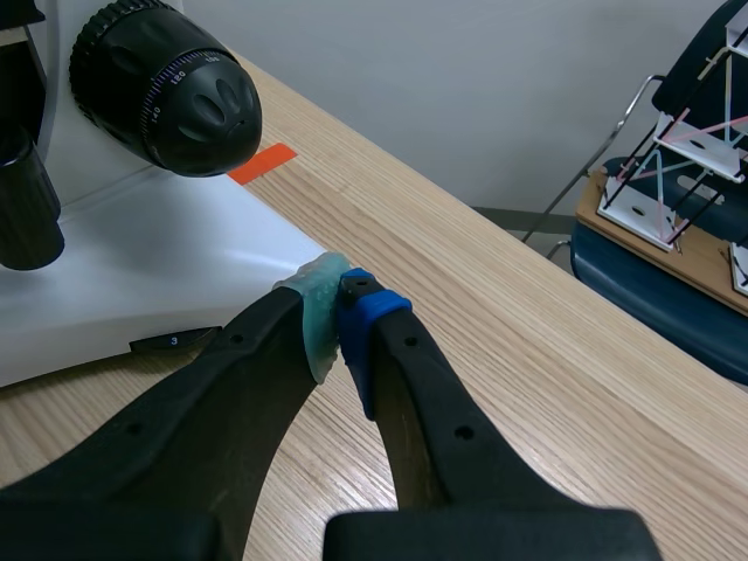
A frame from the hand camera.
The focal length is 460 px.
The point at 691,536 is 0.000 meters above the tabletop.
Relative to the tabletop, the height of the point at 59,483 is 0.168 meters.
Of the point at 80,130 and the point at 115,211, the point at 80,130 is higher.
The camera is 0.234 meters above the tabletop.
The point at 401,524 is 0.187 meters above the tabletop.
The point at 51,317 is 0.051 meters above the tabletop.
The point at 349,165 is 0.000 meters above the tabletop.
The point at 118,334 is 0.031 meters above the tabletop.
